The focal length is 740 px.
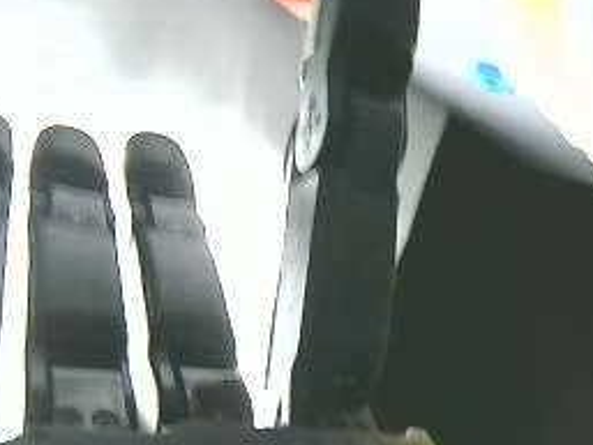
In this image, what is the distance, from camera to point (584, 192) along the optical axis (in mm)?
902

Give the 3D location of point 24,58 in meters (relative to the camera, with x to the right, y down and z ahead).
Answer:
(-0.155, -0.091, 0.454)

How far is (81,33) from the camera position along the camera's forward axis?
1.572ft

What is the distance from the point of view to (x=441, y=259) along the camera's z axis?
0.90 meters

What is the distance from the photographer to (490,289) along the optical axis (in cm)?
87.0

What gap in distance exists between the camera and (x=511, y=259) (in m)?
0.88

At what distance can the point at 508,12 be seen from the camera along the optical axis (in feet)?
1.02

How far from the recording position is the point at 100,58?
491mm

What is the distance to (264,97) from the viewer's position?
60.9 centimetres

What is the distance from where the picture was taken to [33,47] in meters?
0.46
